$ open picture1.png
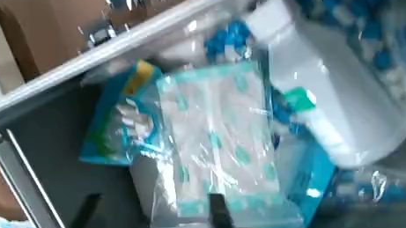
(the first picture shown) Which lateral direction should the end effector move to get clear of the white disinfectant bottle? left
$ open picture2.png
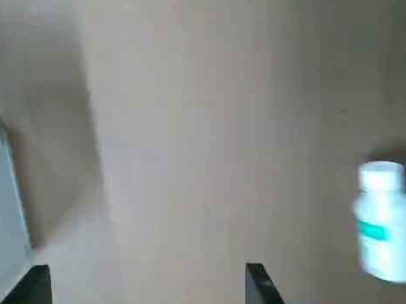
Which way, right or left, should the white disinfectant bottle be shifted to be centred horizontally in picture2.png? left
